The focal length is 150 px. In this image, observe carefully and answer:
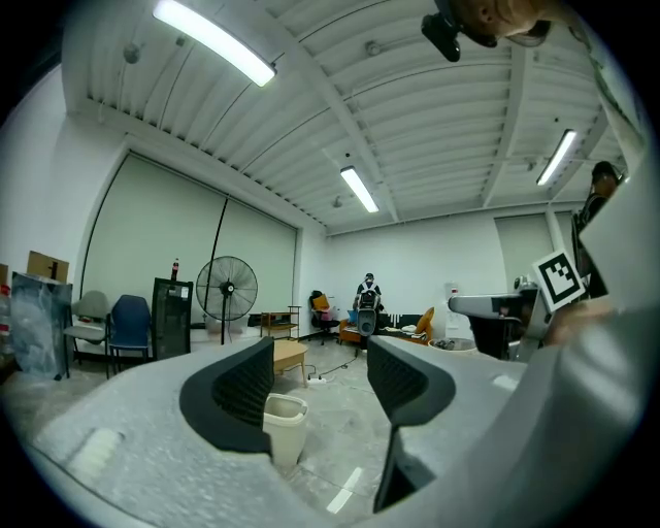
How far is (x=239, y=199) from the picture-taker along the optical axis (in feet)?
8.16

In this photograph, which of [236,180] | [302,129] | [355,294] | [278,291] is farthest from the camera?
[355,294]

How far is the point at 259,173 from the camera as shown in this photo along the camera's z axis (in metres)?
2.28

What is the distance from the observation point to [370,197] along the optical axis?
2250mm

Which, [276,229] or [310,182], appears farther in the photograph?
[276,229]

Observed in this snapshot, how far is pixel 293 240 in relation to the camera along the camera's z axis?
3.56 meters

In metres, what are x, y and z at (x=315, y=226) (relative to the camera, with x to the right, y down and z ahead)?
(-0.250, -0.931, 3.890)

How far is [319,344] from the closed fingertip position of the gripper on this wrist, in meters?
3.30

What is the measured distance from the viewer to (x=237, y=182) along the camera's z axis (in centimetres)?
220.3

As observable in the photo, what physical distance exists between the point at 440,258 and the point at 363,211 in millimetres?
1951

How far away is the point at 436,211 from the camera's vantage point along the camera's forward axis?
111.27 inches

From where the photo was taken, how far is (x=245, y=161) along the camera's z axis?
1998 millimetres

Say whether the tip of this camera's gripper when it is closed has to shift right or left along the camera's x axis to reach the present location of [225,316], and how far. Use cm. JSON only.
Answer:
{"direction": "left", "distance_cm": 121.4}

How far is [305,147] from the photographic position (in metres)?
1.81

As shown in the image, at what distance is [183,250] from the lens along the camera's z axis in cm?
172.9

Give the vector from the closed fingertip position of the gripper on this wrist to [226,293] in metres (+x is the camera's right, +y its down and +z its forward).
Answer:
(-1.208, 0.318, 1.596)

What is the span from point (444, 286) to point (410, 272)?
75.0cm

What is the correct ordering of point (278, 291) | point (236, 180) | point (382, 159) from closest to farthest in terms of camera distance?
1. point (382, 159)
2. point (236, 180)
3. point (278, 291)

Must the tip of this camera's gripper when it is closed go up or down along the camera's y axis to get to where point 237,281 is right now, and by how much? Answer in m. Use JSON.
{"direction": "down", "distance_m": 0.174}

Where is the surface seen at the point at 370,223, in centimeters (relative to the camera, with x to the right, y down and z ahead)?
(111.2, -96.7, 364.4)

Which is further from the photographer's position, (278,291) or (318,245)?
(318,245)

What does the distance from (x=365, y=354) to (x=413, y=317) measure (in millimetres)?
1236

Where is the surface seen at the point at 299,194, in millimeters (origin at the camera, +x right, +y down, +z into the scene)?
(-491, -1335, 2869)

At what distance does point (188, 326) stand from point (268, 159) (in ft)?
7.76

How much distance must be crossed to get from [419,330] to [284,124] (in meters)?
3.52

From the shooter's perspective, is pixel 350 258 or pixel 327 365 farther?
pixel 350 258

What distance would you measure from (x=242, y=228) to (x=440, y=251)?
3.91 meters
